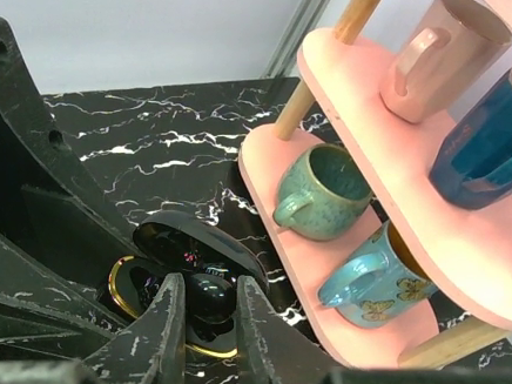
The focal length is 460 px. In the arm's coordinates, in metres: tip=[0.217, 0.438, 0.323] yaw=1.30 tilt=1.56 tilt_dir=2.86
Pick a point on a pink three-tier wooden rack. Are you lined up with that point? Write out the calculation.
Pink three-tier wooden rack: pixel (490, 258)
Going straight down, the gripper lands at: (207, 291)
Offset right in the image ≈ 0.300 m
Offset up in the image ≈ 0.154 m
Image right, in the arm's axes = (cos(yaw), sin(yaw)) = (cos(1.30), sin(1.30)) = (0.267, 0.964)
Image up, in the arm's axes = (-sin(yaw), cos(yaw)) = (-0.964, 0.267)
Move = offset right × image right + offset up × image up = 0.300 × (0.267, 0.964) + 0.154 × (-0.964, 0.267) = (-0.068, 0.330) m
New position = tip + move = (0.217, 0.438) + (-0.068, 0.330) = (0.149, 0.768) m
Distance to move = √((-0.068)² + 0.330²) = 0.337 m
Lined up (within 0.02 m)? 0.337 ≥ 0.02, so no
